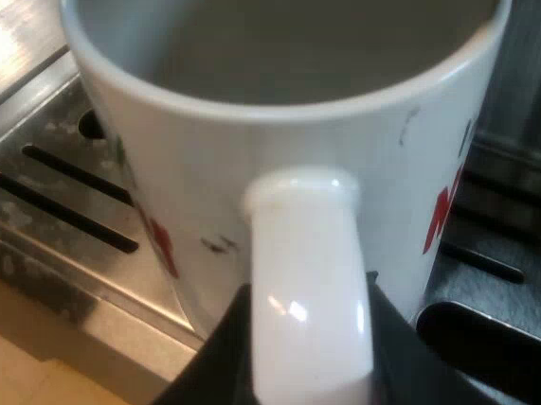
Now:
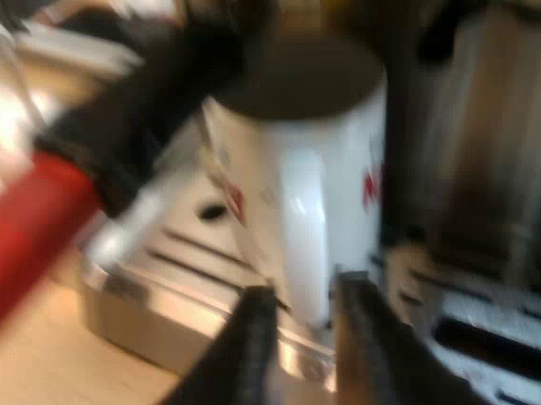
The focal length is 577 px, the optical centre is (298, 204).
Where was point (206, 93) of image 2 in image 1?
out of view
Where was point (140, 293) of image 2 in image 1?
out of view
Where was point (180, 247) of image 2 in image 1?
[49, 171]
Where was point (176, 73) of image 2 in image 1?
out of view
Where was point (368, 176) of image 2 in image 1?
moved
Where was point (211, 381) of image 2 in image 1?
on the gripper
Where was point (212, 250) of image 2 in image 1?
[97, 177]
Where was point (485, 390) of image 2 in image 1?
out of view
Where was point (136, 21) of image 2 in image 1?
out of view
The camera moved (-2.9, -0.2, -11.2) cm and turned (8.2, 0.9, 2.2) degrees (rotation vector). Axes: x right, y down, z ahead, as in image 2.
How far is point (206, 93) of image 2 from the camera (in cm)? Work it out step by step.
Match in image 1: out of view, so can't triangulate
Estimated depth ≈ 19.7 cm
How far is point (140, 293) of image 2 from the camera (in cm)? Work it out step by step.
Match in image 1: out of view, so can't triangulate
Estimated depth ≈ 30.3 cm
